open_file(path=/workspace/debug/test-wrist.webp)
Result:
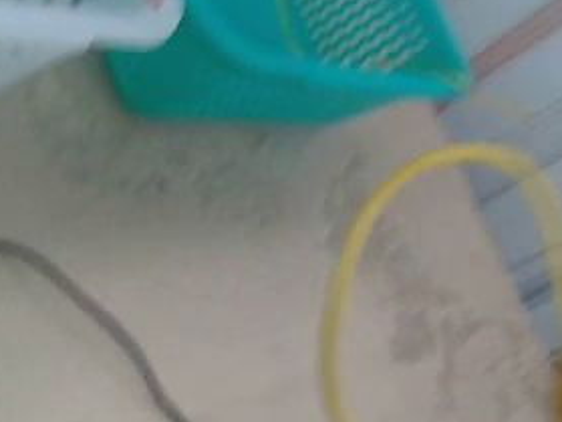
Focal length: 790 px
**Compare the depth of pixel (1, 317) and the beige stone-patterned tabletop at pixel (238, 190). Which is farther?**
I'd go with the beige stone-patterned tabletop at pixel (238, 190).

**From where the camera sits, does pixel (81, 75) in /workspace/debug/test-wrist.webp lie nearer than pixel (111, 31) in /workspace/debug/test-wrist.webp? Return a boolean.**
False

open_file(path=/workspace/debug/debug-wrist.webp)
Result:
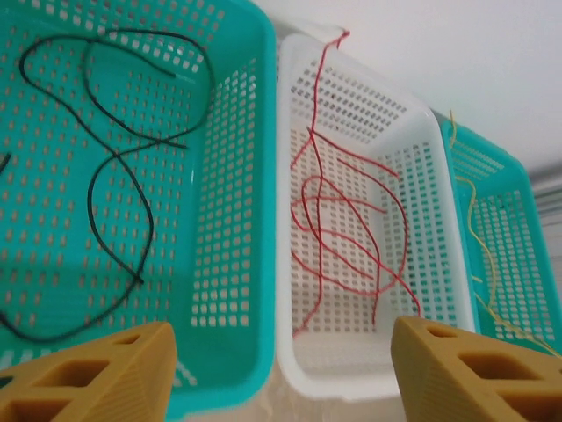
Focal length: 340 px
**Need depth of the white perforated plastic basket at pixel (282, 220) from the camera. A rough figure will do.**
That's 28 cm.

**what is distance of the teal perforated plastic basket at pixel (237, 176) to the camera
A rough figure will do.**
The teal perforated plastic basket at pixel (237, 176) sits about 31 cm away.

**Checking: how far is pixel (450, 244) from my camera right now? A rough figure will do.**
Close to 42 cm.

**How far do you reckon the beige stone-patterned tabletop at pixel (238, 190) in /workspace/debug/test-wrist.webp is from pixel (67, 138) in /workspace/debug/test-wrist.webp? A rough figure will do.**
I get 12 cm.

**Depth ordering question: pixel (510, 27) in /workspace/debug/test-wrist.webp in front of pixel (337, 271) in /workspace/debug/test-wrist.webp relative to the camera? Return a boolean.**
False

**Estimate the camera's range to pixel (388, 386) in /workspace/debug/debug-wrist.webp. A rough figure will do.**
That's 29 cm.

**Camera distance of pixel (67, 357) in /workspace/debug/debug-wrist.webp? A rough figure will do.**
Roughly 7 cm.

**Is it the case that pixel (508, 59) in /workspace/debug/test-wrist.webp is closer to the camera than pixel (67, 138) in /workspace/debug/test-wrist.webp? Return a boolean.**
False

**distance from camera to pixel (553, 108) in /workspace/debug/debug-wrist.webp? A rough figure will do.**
Depth: 57 cm.

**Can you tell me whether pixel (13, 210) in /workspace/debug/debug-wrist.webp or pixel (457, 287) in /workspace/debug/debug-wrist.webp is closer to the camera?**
The nearer one is pixel (13, 210) in /workspace/debug/debug-wrist.webp.

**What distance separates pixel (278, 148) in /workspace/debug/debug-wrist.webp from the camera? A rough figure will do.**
The depth is 30 cm.

